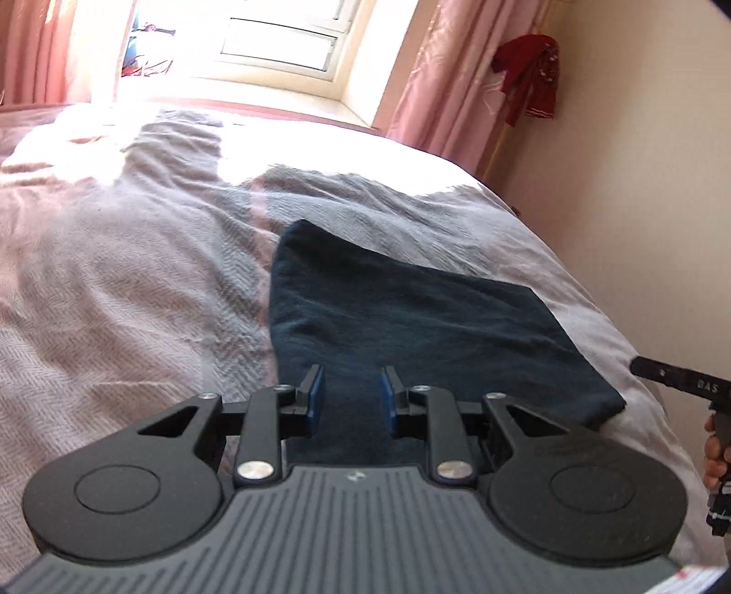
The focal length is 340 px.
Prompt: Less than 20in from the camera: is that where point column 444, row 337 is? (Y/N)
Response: Y

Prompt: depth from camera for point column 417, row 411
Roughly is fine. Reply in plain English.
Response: Looks like 4in.

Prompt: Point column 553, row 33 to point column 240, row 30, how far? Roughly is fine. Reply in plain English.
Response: ~69in

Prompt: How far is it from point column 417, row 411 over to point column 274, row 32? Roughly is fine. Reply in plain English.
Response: About 88in, straight-line.

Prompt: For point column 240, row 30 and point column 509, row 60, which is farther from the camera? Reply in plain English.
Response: Point column 240, row 30 is more distant.

